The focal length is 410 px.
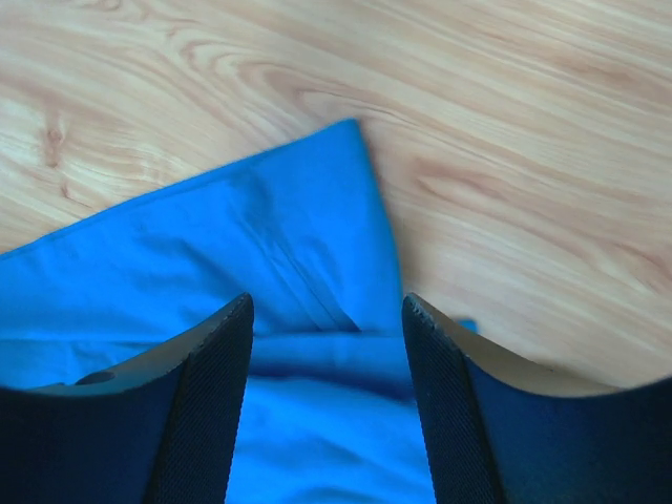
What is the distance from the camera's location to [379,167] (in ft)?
0.763

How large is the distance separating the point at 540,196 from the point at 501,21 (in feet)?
0.309

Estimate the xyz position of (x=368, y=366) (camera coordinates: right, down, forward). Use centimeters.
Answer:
(2.1, 6.8, 23.7)

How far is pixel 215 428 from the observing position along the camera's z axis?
0.102 metres

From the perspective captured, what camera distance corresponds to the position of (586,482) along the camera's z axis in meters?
0.048

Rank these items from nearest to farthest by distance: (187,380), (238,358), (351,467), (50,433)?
1. (50,433)
2. (187,380)
3. (238,358)
4. (351,467)

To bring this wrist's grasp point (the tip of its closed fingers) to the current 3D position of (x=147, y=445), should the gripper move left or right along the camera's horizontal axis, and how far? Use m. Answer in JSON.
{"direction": "left", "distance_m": 0.029}

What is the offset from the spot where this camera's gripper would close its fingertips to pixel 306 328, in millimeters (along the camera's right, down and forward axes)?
(-14, 28, 102)

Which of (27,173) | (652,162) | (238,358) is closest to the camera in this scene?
(238,358)

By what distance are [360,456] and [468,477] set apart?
0.181 meters

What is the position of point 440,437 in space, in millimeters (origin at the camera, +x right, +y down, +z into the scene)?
(27, 46, 100)

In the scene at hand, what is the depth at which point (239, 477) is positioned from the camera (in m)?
0.260

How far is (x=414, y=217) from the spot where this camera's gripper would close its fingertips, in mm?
105

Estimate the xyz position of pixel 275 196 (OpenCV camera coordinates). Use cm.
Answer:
(-3.3, -3.2, 24.3)

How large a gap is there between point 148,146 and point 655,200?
292 millimetres

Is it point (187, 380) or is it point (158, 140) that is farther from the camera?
point (158, 140)

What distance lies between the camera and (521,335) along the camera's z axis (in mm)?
234

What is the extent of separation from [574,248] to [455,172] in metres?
0.077

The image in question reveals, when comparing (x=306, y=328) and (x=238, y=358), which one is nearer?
(x=238, y=358)

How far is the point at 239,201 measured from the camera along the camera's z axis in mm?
246

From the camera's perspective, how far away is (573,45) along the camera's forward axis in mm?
205

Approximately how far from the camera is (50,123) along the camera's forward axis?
0.266 metres

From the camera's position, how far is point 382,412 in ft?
0.767

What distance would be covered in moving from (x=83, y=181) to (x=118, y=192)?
27 mm

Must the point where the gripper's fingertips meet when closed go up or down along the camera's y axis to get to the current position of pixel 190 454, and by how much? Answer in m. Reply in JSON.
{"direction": "down", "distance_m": 0.022}
